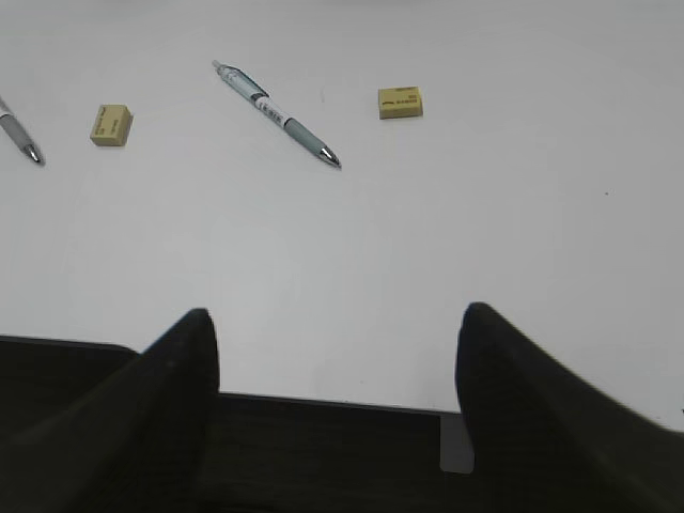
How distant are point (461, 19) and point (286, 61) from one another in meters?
0.155

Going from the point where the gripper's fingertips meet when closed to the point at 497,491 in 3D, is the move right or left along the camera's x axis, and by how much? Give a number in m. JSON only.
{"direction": "right", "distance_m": 0.030}

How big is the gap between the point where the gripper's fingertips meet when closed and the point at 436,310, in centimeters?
22.8

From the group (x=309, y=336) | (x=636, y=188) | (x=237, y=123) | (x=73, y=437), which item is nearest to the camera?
(x=73, y=437)

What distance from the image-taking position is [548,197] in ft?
1.225

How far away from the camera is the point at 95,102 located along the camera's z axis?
43.2cm

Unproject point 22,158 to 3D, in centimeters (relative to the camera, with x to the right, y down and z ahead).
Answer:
(-24.8, -6.0, 40.9)

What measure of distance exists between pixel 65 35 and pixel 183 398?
47.7cm

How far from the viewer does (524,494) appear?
3.39 inches

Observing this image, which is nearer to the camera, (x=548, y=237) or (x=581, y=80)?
(x=548, y=237)

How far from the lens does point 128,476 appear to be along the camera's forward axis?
2.89 inches

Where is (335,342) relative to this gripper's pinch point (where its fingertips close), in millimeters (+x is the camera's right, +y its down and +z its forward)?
(-4, 42, 212)

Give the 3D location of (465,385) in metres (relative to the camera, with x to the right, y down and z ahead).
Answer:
(0.027, 0.032, 0.115)

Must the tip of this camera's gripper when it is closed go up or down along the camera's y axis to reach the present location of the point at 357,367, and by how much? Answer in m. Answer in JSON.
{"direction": "down", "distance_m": 0.056}

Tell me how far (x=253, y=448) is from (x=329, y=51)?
0.779 meters

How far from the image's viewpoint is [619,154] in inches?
15.24

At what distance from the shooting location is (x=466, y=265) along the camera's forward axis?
0.353 meters

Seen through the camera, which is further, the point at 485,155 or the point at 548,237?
the point at 485,155

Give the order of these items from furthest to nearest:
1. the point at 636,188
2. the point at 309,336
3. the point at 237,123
the point at 237,123 → the point at 636,188 → the point at 309,336

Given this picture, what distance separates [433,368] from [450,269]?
0.220ft

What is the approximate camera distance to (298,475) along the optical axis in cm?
95.3

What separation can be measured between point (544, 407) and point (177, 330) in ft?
0.223

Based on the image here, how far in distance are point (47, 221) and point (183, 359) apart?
1.126 feet

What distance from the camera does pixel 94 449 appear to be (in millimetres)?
68

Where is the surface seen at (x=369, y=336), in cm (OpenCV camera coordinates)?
(1.6, 6.3, 33.4)

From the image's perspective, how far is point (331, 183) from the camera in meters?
0.387
